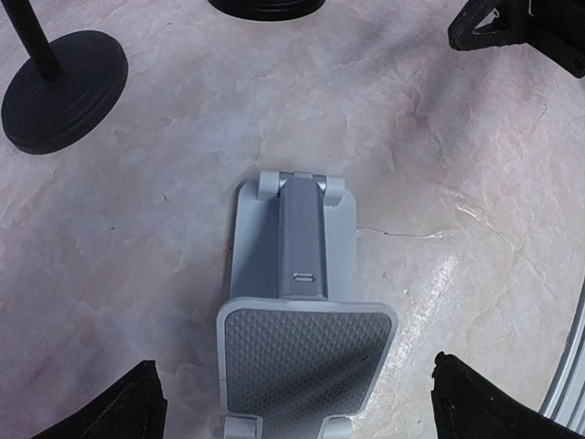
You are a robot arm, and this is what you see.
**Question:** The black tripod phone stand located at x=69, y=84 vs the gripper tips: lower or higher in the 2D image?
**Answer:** Higher

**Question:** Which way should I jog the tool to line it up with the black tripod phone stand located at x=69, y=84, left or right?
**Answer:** Left

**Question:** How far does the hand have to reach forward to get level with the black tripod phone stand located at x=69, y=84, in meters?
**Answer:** 0.137 meters

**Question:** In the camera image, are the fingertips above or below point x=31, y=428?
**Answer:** Above

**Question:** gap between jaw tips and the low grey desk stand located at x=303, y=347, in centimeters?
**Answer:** 1.7 centimeters

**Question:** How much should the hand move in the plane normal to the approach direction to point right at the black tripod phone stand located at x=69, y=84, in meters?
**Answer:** Left: 0.157 meters, up: 0.096 meters

